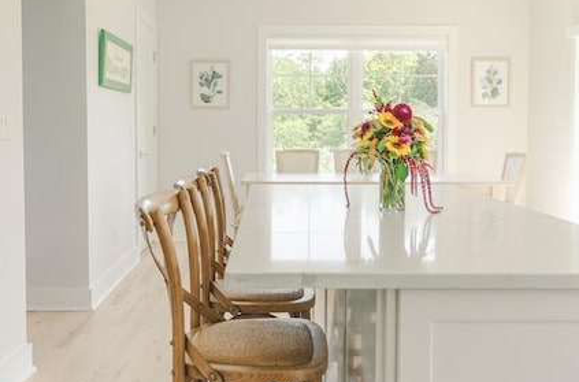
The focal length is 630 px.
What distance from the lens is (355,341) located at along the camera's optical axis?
172 cm

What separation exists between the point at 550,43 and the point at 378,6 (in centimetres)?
169

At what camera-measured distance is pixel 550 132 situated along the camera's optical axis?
234 inches

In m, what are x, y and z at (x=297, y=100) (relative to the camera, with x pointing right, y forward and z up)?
(0.08, 6.46, 0.94)

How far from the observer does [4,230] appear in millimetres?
2644

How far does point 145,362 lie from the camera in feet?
9.85

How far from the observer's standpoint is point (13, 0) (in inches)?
107

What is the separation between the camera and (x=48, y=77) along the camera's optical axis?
3785 millimetres

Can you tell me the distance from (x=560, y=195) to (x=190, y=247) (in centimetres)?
494

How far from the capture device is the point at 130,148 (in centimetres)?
505

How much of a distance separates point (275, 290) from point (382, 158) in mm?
602

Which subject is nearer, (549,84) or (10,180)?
(10,180)

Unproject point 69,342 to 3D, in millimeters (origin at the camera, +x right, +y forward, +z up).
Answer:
(-1150, 3292, -791)

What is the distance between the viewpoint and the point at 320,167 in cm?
662

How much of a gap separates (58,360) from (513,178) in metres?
3.29

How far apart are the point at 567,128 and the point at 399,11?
1.98 m

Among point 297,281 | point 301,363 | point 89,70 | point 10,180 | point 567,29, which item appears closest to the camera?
point 297,281

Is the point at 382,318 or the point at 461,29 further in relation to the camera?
the point at 461,29

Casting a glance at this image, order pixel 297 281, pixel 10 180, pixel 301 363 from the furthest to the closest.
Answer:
pixel 10 180 > pixel 301 363 > pixel 297 281

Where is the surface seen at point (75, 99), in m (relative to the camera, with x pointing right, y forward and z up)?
(-1.30, 3.77, 0.56)

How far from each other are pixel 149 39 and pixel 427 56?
2821mm

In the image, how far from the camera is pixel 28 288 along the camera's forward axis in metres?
3.93

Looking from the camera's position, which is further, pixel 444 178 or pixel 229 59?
pixel 229 59
